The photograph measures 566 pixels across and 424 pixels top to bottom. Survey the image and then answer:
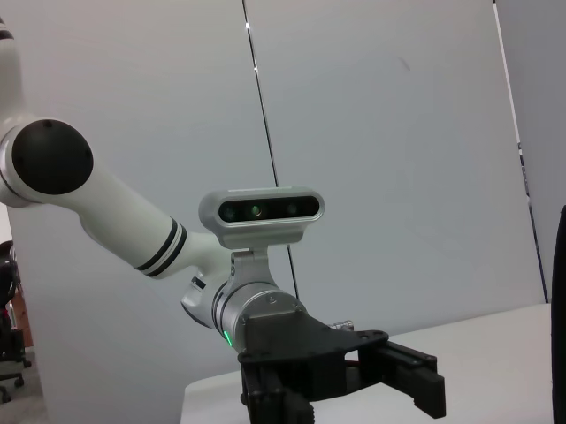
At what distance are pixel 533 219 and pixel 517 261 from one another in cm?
7.1

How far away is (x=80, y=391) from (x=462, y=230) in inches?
24.60

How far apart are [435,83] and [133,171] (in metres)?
0.488

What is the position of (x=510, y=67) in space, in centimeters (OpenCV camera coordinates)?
(35.0, -23.0, 85.4)

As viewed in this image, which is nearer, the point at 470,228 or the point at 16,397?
the point at 470,228

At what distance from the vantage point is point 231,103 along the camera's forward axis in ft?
2.687

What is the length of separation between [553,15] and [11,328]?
363.2 cm

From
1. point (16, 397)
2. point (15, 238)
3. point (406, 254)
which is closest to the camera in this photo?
point (15, 238)

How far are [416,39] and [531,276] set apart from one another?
42.4cm

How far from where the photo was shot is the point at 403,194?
0.851m

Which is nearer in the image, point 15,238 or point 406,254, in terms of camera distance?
point 15,238

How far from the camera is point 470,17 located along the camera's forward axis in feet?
2.819

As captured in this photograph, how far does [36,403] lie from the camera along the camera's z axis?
2737mm

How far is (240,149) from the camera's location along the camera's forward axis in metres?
0.820

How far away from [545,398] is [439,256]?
1.109ft

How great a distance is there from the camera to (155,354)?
2.583 ft

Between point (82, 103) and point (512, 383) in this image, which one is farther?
point (82, 103)

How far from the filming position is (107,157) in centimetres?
79.4

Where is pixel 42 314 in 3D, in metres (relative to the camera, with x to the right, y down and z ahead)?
(-0.349, 0.144, 0.767)

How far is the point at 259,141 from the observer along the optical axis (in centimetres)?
82.4

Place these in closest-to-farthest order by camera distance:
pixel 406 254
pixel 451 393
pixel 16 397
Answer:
pixel 451 393 < pixel 406 254 < pixel 16 397

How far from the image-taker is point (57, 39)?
78.6cm

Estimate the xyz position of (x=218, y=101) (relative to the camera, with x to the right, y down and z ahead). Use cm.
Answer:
(-10.7, -17.1, 81.6)
